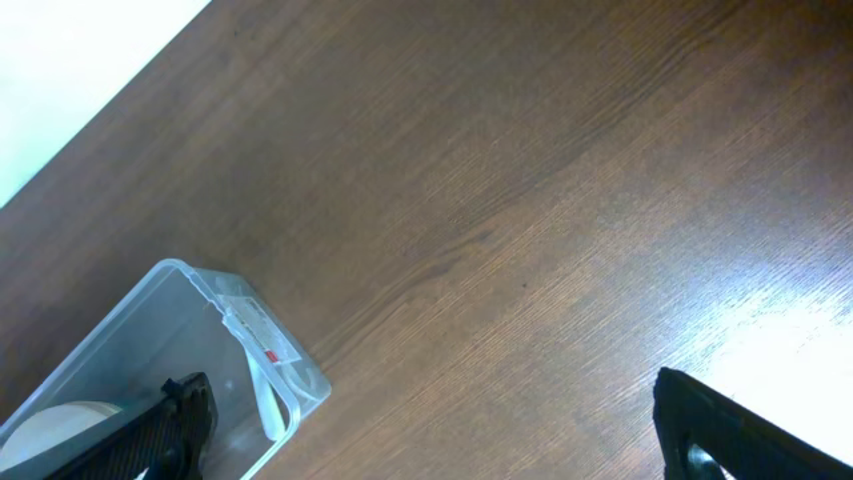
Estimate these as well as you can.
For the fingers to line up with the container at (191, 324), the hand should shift 25.1 cm to the left.
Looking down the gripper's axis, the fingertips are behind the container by 30.8 cm.
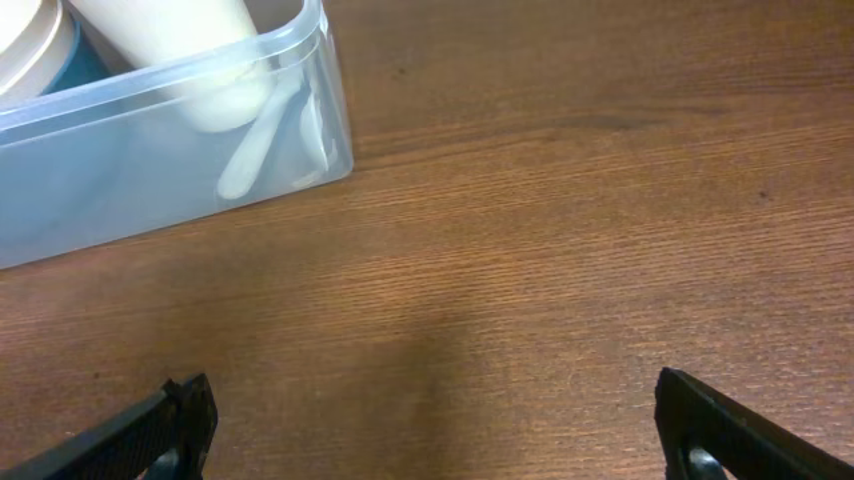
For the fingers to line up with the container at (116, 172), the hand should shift 14.5 cm to the left.
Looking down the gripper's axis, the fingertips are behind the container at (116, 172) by 12.4 cm.
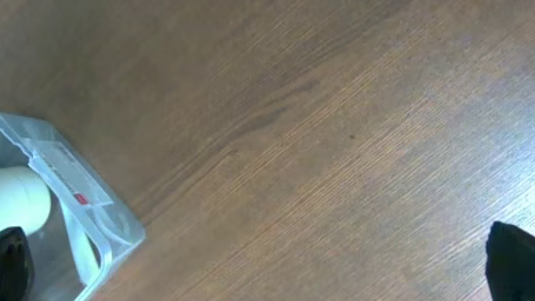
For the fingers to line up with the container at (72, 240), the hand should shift 17.2 cm to the left.
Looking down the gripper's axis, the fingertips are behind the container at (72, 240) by 25.9 cm.
